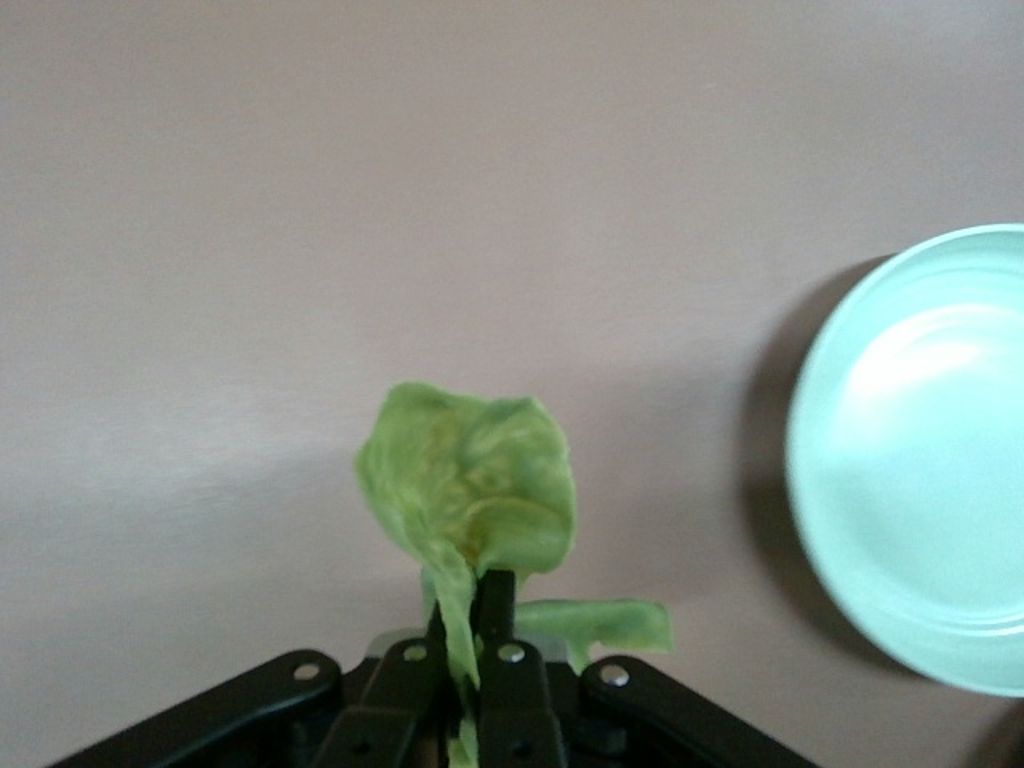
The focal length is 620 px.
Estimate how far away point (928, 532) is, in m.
0.28
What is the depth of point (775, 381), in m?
0.28
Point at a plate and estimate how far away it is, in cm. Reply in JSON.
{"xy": [904, 431], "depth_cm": 28.0}
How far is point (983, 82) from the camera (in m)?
0.29
